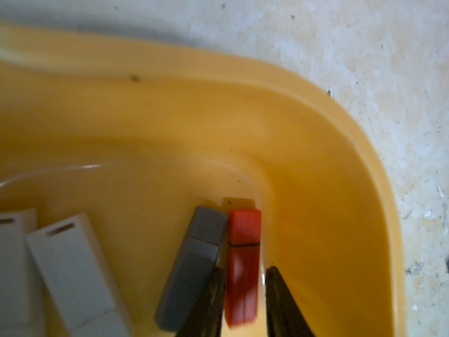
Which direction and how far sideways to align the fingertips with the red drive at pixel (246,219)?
Left 0.002 m
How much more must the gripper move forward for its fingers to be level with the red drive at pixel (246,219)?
0.014 m
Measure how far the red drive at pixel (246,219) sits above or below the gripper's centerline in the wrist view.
Up 0.022 m
